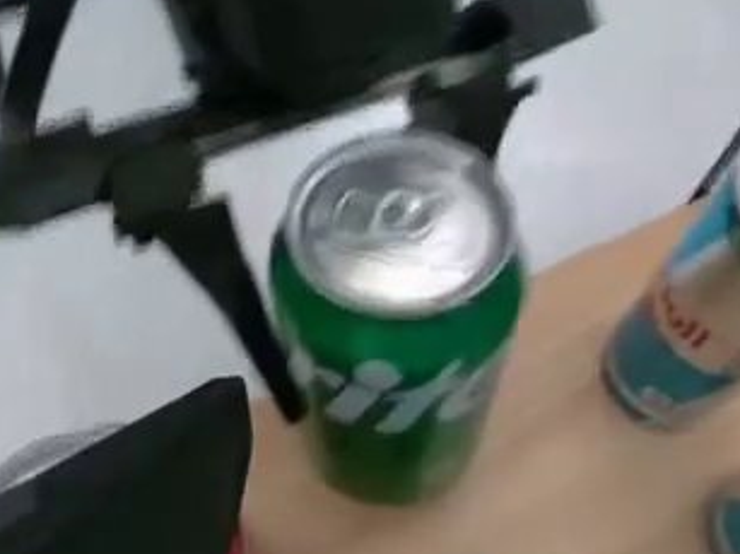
How far does pixel (25, 393) lie from the point of view of this shot? Roughly is fine.
Depth: 366 millimetres.

Quick one: depth of pixel (68, 336)? Roughly is fine.
I'd say 378 millimetres.

ok so pixel (365, 439) and pixel (80, 249), which one is further away from the camera in this shot
Pixel (80, 249) is further away.

